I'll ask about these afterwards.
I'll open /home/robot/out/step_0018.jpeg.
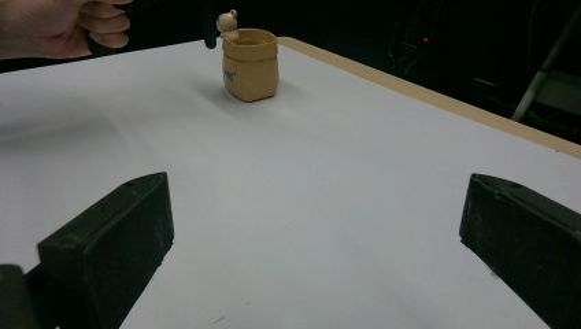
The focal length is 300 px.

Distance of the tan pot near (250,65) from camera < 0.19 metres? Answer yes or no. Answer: No
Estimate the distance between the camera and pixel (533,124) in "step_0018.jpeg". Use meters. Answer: The z-distance from the camera to pixel (533,124) in "step_0018.jpeg" is 1.538 metres.
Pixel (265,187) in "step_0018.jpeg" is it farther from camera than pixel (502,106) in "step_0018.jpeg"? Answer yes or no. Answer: No
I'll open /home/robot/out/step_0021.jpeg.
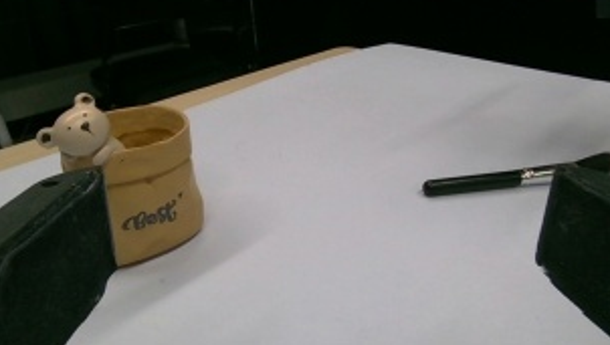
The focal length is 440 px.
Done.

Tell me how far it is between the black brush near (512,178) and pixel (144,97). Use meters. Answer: Between the black brush near (512,178) and pixel (144,97), the distance is 1.079 metres.
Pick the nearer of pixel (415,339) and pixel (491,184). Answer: In this photo, of pixel (415,339) and pixel (491,184), the one closer to the camera is pixel (415,339).
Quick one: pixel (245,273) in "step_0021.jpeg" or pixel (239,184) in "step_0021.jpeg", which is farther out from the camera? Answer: Seen from the camera, of pixel (239,184) in "step_0021.jpeg" and pixel (245,273) in "step_0021.jpeg" the further one is pixel (239,184) in "step_0021.jpeg".
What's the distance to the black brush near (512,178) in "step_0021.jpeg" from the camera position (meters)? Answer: Judging by eye, the black brush near (512,178) in "step_0021.jpeg" is 0.333 metres from the camera.
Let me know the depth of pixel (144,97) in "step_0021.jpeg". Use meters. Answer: Pixel (144,97) in "step_0021.jpeg" appears at a camera distance of 1.204 metres.
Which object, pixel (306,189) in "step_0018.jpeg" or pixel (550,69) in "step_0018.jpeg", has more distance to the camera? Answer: Comparing how far pixel (306,189) in "step_0018.jpeg" and pixel (550,69) in "step_0018.jpeg" are from the camera, the farther is pixel (550,69) in "step_0018.jpeg".
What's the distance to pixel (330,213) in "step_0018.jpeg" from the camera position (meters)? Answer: Along the camera's viewing axis, pixel (330,213) in "step_0018.jpeg" is 0.251 metres out.
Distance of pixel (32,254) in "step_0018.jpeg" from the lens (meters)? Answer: From the lens, pixel (32,254) in "step_0018.jpeg" is about 0.210 metres away.
